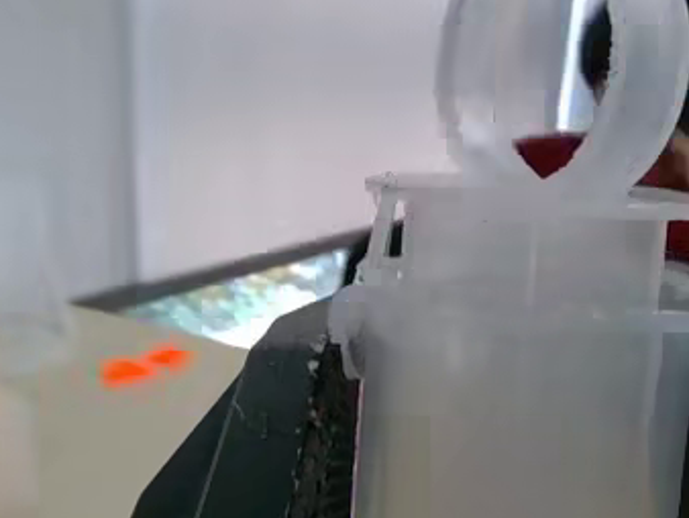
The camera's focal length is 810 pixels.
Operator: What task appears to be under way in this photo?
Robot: The task cannot be determined from this photo alone.
Operator: distance camera point <484, 376>
Robot: ~81 mm.
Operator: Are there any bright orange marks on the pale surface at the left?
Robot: Yes, there are.
Operator: Estimate depth: point <573, 211>.
Robot: ~79 mm.
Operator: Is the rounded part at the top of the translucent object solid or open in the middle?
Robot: Open in the middle
Operator: What's the camera depth reading for the spot at pixel <500, 455>?
Robot: ~83 mm.
Operator: Checking: how far is point <677, 329> from my camera right now?
Robot: ~77 mm.
